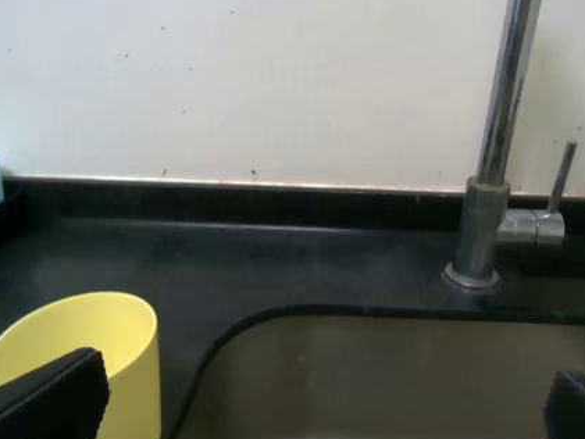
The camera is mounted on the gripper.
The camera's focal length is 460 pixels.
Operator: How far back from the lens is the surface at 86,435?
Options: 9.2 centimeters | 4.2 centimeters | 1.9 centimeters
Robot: 9.2 centimeters
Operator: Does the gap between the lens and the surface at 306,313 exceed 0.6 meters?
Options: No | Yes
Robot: No
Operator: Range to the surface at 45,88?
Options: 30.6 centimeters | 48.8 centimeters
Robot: 48.8 centimeters
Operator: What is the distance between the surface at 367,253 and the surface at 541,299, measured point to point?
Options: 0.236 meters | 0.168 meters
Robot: 0.168 meters
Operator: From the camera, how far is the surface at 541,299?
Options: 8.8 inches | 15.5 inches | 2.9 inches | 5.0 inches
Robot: 15.5 inches
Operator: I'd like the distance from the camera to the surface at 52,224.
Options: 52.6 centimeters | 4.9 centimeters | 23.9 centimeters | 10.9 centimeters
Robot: 52.6 centimeters
